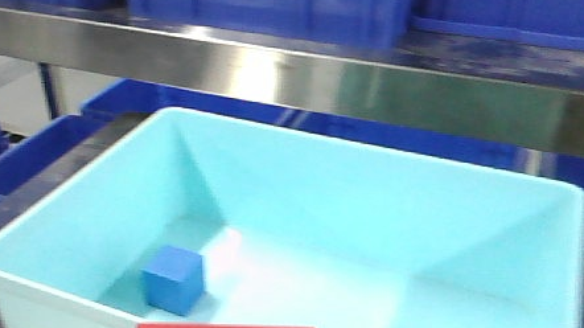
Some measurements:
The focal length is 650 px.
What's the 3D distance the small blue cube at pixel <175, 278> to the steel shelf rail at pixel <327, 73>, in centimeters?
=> About 29.6 cm.
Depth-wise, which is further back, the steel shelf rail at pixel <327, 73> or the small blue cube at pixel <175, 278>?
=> The steel shelf rail.
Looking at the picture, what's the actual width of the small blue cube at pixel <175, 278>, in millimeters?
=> About 51 mm.
